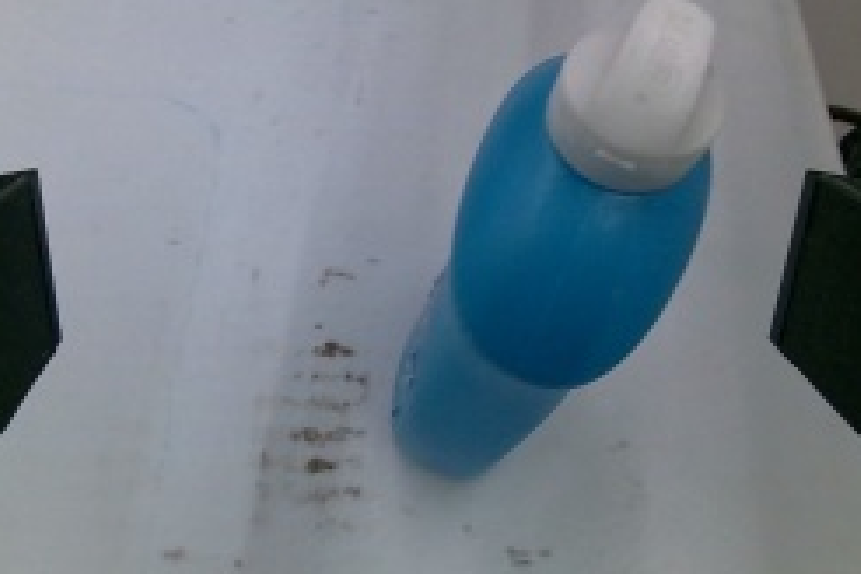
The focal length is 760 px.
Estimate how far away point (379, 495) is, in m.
0.286
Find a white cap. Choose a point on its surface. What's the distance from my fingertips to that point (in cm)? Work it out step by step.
Where the fingertips would meet: pixel (411, 232), depth ≈ 11.4 cm
White cap: pixel (631, 103), depth ≈ 14.0 cm
Ahead = object depth − fingertip depth = 14.0 − 11.4 = 2.6 cm
Right of the fingertips ≈ 4.3 cm
Down from the fingertips ≈ -2.2 cm
Straight-line distance = √(ahead² + right² + down²) = √(2.6² + 4.3² + (-2.2)²) = 5.5 cm
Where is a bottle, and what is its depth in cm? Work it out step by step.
Position in the image: (589, 173)
Opposite edges: (464, 200), (677, 279)
Size in the image = √((677 − 464)² + (279 − 200)²) = 227 px
Real size ≈ 4.7 cm
Distance from the camera = focal length × real size / size in the image = 760 × 4.7 / 227 = 15.7 cm
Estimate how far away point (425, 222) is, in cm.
34.3
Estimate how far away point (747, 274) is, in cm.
33.7
